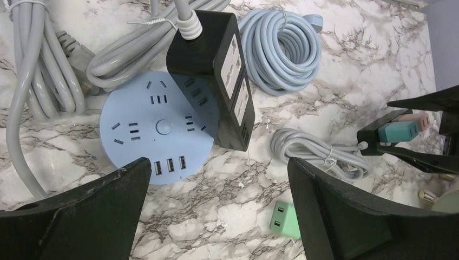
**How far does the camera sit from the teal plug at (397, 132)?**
38.0 cm.

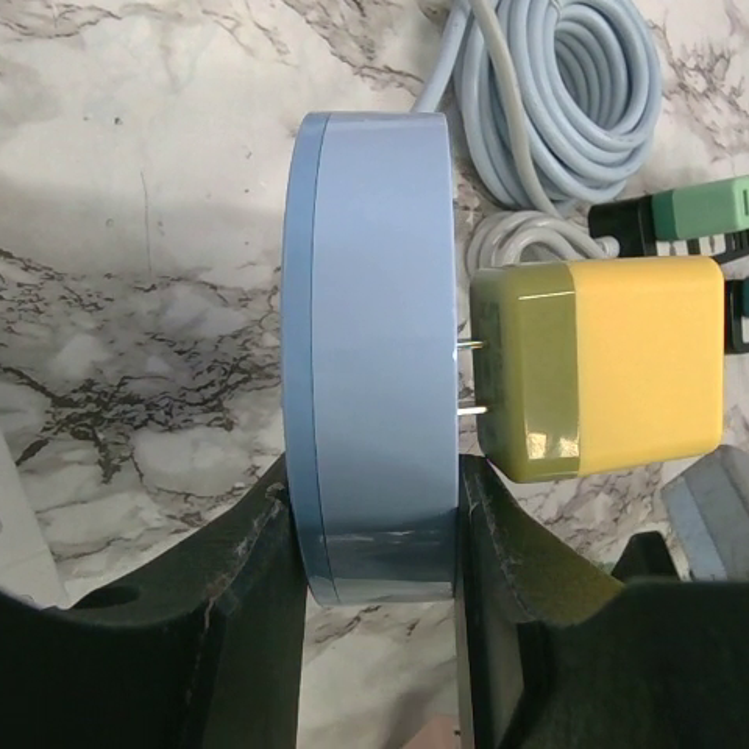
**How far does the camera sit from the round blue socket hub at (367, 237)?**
10.6 cm.

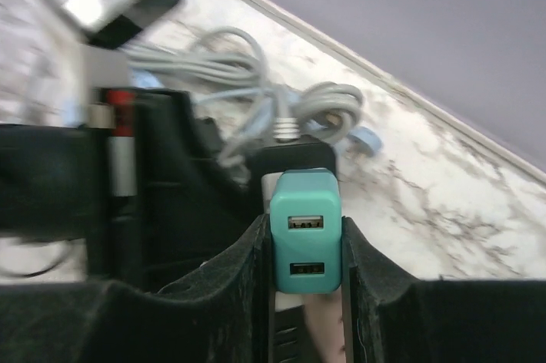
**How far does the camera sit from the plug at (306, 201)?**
11.8 cm.

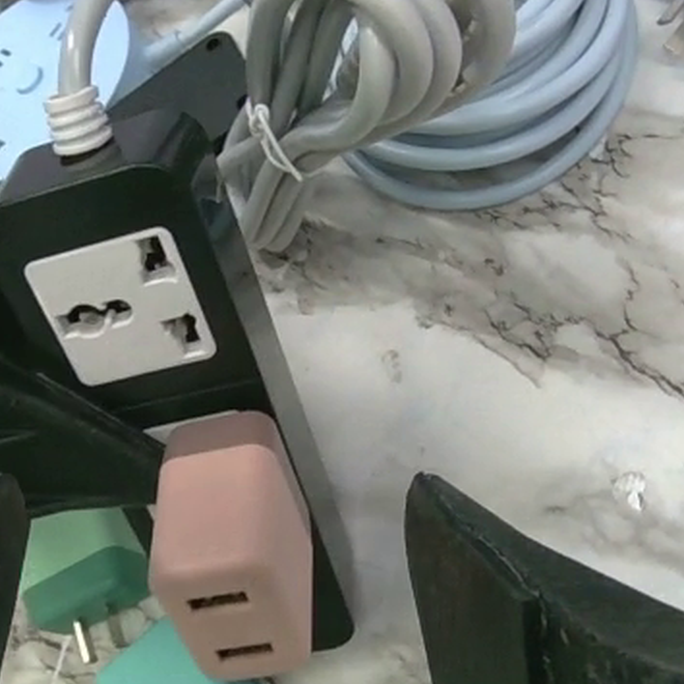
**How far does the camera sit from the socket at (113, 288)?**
17.9 cm.

